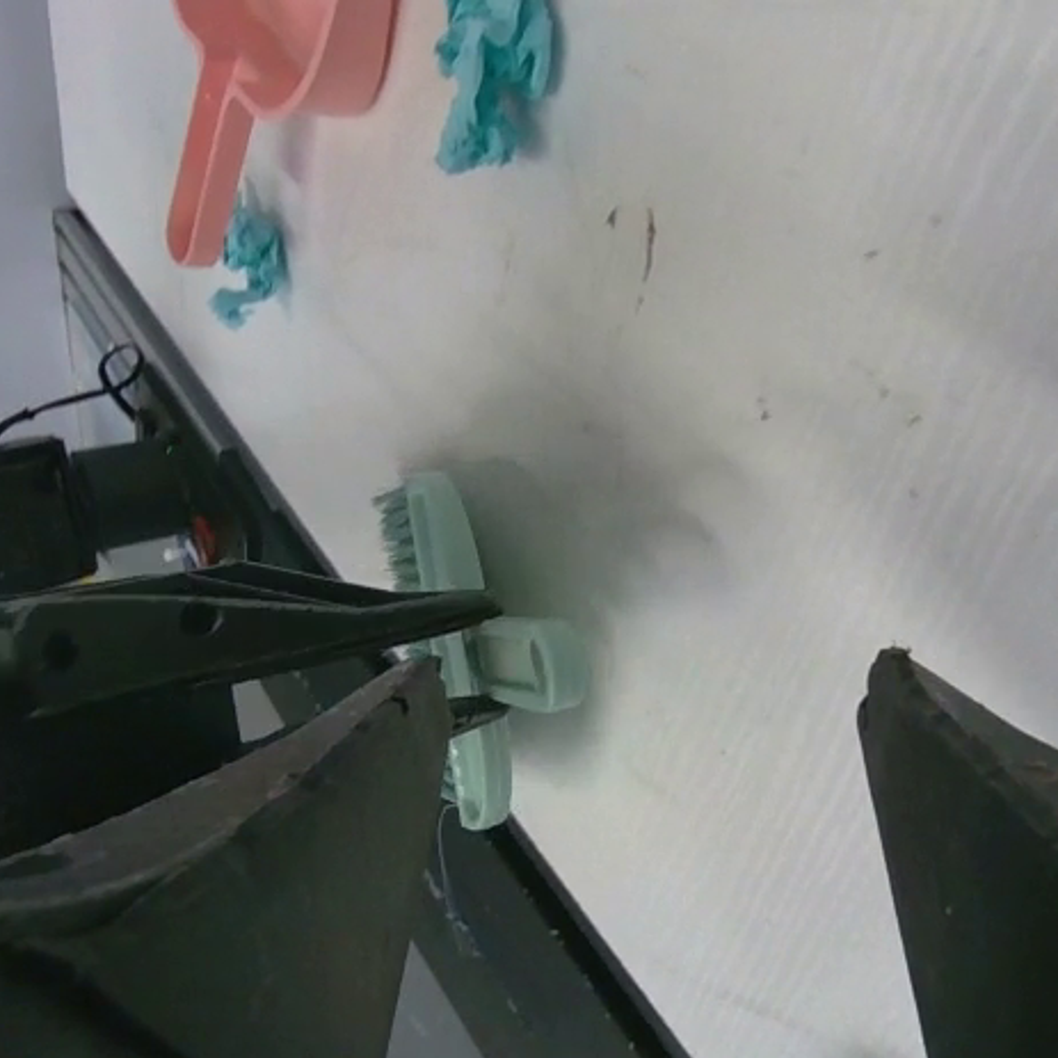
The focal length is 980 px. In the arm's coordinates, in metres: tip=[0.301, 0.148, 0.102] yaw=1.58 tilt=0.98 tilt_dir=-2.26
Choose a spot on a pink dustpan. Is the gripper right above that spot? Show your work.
Pink dustpan: at (261, 51)
Spot straight below the gripper: (959, 545)
Error right in the image ≈ -0.307 m
Error up in the image ≈ 0.128 m
Image right, in the arm's axes = (cos(yaw), sin(yaw)) = (cos(1.58), sin(1.58)) = (-0.009, 1.000)
Image up, in the arm's axes = (-sin(yaw), cos(yaw)) = (-1.000, -0.009)
Move = error right × image right + error up × image up = -0.307 × (-0.009, 1.000) + 0.128 × (-1.000, -0.009) = (-0.125, -0.308) m
Target = tip + move = (0.301, 0.148) + (-0.125, -0.308) = (0.176, -0.160) m
Length of the move = √((-0.125)² + (-0.308)²) = 0.332 m
Lined up (within 0.02 m)? 0.332 ≥ 0.02, so no
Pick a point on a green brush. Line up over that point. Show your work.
Green brush: at (517, 661)
Spot straight below the gripper: (959, 545)
Error right in the image ≈ -0.106 m
Error up in the image ≈ -0.050 m
Image right, in the arm's axes = (cos(yaw), sin(yaw)) = (cos(1.58), sin(1.58)) = (-0.009, 1.000)
Image up, in the arm's axes = (-sin(yaw), cos(yaw)) = (-1.000, -0.009)
Move = error right × image right + error up × image up = -0.106 × (-0.009, 1.000) + (-0.050) × (-1.000, -0.009) = (0.051, -0.106) m
Target = tip + move = (0.301, 0.148) + (0.051, -0.106) = (0.352, 0.042) m
Length of the move = √(0.051² + (-0.106)²) = 0.118 m
Lined up already (within 0.02 m)? 0.118 ≥ 0.02, so no
